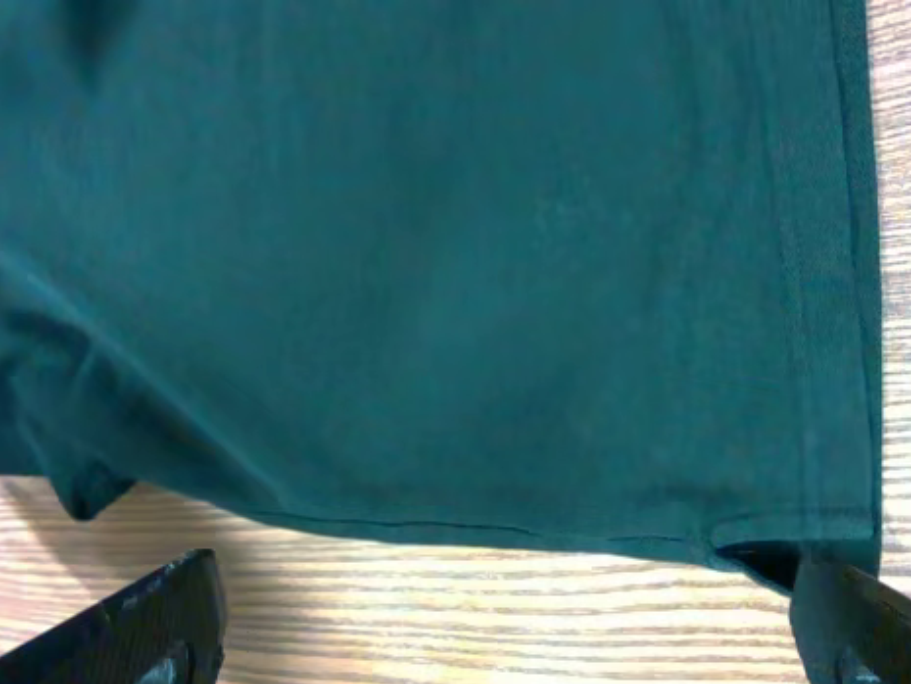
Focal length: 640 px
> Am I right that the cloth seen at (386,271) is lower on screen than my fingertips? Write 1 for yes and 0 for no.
0.
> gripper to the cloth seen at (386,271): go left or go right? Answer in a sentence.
In the photo, the cloth seen at (386,271) is found to the left of the gripper.
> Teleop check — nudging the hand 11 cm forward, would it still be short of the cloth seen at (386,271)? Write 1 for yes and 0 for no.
1
